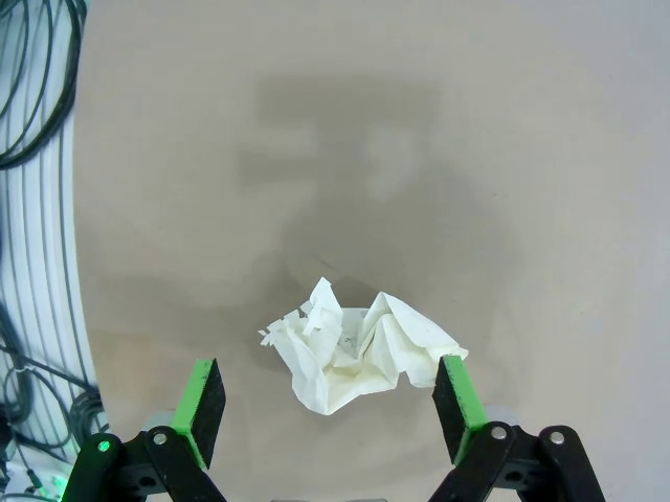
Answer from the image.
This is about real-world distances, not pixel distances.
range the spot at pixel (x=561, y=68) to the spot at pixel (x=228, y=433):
26.0 centimetres
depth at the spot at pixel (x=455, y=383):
11.3 centimetres
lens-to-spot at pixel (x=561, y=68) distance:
14.4 centimetres
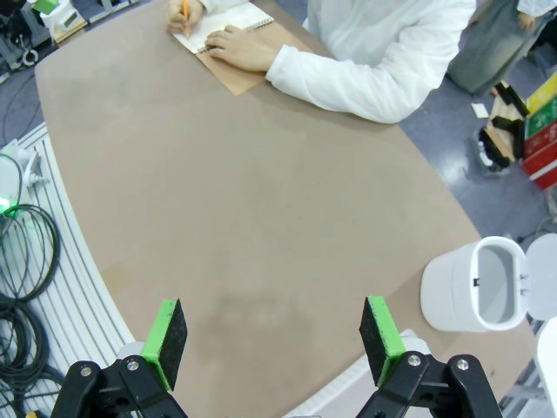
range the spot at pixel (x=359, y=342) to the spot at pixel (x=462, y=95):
215.4 centimetres
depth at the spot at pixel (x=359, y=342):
44.8 centimetres
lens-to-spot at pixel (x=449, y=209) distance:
53.4 centimetres
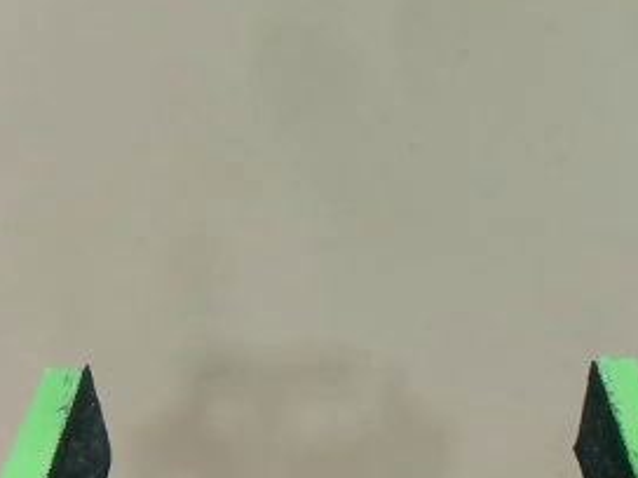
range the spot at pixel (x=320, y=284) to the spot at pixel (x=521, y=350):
12.0 centimetres
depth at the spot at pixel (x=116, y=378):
45.8 centimetres
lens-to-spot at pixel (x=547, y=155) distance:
49.7 centimetres
